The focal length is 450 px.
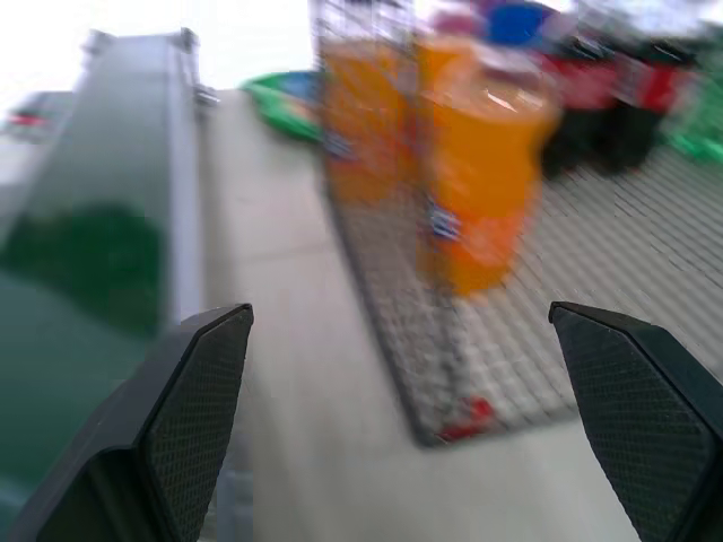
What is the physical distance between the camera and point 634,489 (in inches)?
2.87

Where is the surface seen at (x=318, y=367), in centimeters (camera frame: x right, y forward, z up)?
(-2.4, 24.7, -5.2)

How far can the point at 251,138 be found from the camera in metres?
0.473

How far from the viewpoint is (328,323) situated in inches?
10.77

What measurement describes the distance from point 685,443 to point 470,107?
0.194m

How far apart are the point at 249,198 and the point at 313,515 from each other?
0.885ft

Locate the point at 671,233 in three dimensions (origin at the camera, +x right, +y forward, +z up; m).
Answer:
(0.248, 0.351, 0.032)

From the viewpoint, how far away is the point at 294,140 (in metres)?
0.467

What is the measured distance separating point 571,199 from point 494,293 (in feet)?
0.512

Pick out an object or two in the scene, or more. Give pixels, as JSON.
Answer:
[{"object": "belt", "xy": [101, 226]}]

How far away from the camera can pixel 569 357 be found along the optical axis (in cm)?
9.6

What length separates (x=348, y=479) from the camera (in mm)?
200

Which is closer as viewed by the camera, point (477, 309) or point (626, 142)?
point (477, 309)

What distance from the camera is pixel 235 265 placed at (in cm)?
31.5

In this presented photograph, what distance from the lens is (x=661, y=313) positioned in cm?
28.1

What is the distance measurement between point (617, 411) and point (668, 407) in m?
0.014

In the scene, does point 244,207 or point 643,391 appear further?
point 244,207

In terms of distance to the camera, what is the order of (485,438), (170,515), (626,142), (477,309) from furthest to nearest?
(626,142), (477,309), (485,438), (170,515)
